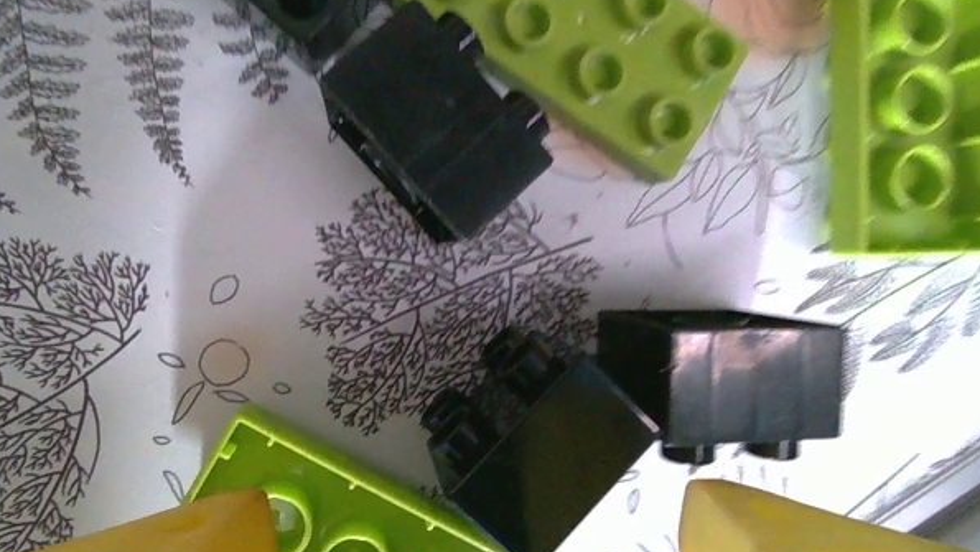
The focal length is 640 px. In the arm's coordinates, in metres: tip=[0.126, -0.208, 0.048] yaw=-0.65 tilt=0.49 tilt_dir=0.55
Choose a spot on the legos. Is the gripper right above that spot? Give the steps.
Legos: at (575, 10)
Going straight down, the gripper lands at: (473, 509)
Offset right in the picture ~ 0.024 m
Offset up in the picture ~ 0.084 m
Picture right, in the arm's axes = (cos(yaw), sin(yaw)) = (cos(-0.65), sin(-0.65)) = (0.796, -0.605)
Picture up, in the arm's axes = (-sin(yaw), cos(yaw)) = (0.605, 0.796)
Move = offset right * picture right + offset up * picture up = 0.024 * (0.796, -0.605) + 0.084 * (0.605, 0.796) = (0.070, 0.052) m
Goal = tip + move = (0.126, -0.208) + (0.070, 0.052) = (0.196, -0.156) m
Length of the move = sqrt(0.070**2 + 0.052**2) = 0.087 m
Lined up (within 0.02 m)? 0.087 >= 0.02, so no
